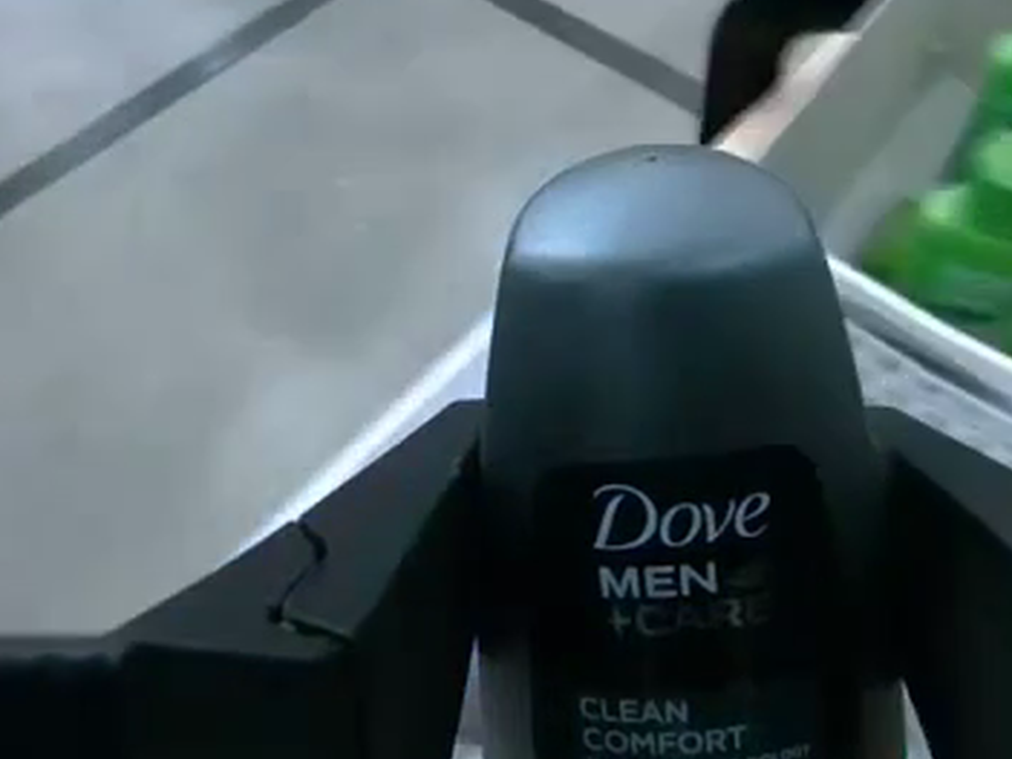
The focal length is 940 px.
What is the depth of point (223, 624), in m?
0.06
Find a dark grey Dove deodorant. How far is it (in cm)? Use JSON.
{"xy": [684, 497], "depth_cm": 7.9}
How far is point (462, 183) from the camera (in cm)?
154.5
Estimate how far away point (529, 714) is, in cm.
8.5
